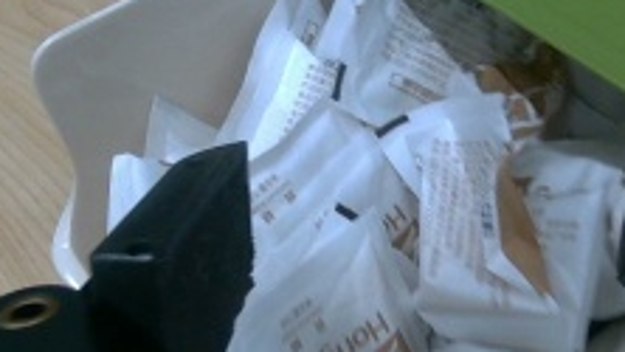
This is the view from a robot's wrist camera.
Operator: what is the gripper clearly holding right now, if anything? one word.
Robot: nothing
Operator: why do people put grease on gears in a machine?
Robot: grease cuts down friction and wear so the gears turn smoothly.
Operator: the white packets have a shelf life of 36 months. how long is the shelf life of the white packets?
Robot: their shelf life is 36 months.
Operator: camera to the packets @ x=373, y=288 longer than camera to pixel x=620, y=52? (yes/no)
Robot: Yes
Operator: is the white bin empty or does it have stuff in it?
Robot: it has a pile of stuff in it.
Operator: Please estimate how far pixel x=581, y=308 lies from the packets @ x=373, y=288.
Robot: About 5.0 centimeters
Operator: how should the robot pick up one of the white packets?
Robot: pinch it gently by an edge and lift slowly so the wrapper doesn't tear.
